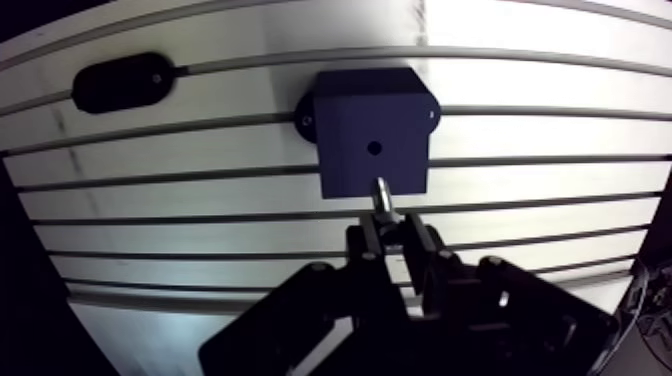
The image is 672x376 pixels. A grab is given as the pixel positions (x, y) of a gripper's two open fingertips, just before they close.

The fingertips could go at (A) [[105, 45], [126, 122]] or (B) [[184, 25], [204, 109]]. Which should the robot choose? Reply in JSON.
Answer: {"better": "A", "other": "misses"}

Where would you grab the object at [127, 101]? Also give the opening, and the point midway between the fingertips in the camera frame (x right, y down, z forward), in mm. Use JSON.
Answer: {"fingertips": [[114, 47], [128, 117]], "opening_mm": 67, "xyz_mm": [-176, -96, 295]}

